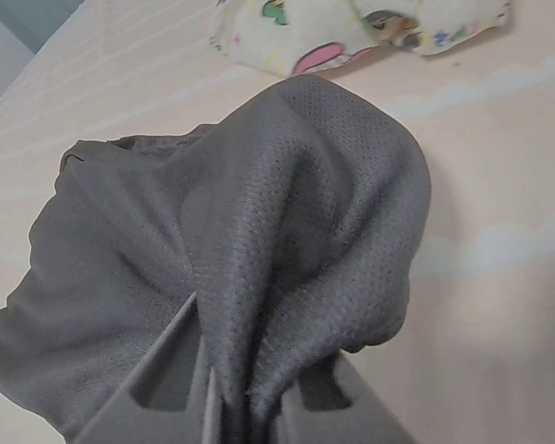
**Question:** Guess how far point <473, 344> is from the lens. I need it in cm. Digits only.
**Answer:** 10.6

**Question:** So is point <498, 116> further from the camera than 6 centimeters, would you say?
**Answer:** Yes

**Question:** How far is point <197, 8> from me, looking through this camera, in cm? Digits only.
**Answer:** 33.0

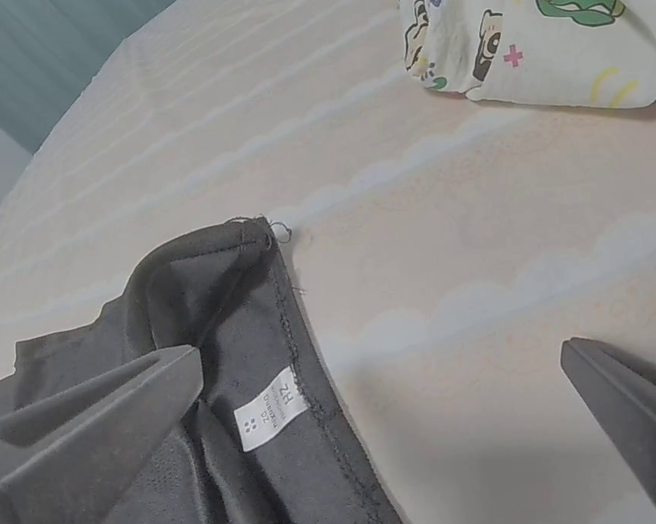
**Question:** Guess how far point <378, 309> is from the lens. I need it in cm. Digits only.
**Answer:** 14.8

**Question:** So is point <580, 137> further from the camera than 30 centimeters, would you say?
**Answer:** No

**Question:** How far is point <621, 104> from me, looking through this camera, in cm? Digits only.
**Answer:** 11.0

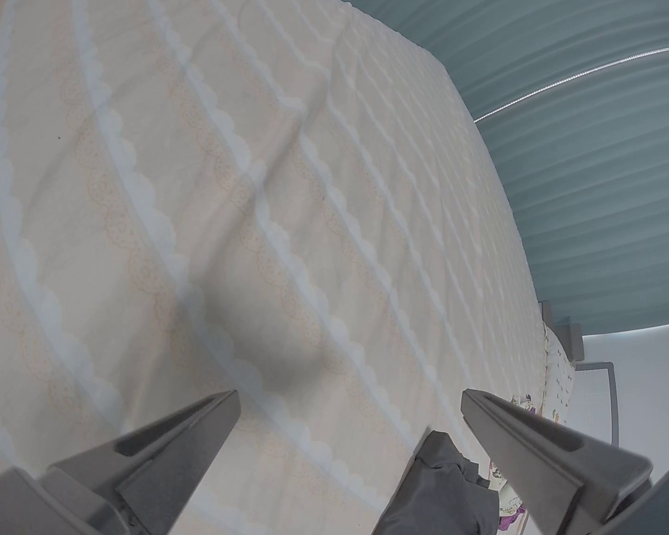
**Question:** Guess how far point <293, 70> is from the lens. I need it in cm. Digits only.
**Answer:** 21.3

**Question:** So is point <531, 353> further from the camera than 60 centimeters, would you say?
**Answer:** Yes

**Question:** How far is point <196, 383> from me, looking through this camera, in cm? Digits only.
**Answer:** 11.7

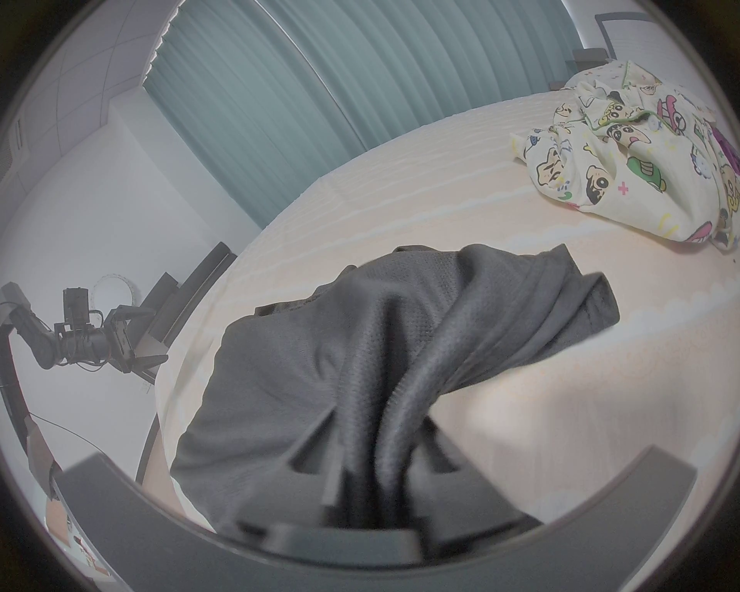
**Question:** Guess how far point <221, 254> is from the lens. I need it in cm. Digits only.
**Answer:** 182.6

**Question:** So is point <232, 133> further from the camera than 60 centimeters, would you say?
**Answer:** Yes

**Question:** How far is point <204, 182> from me, looking through this camera, in cm? Digits only.
**Answer:** 158.9

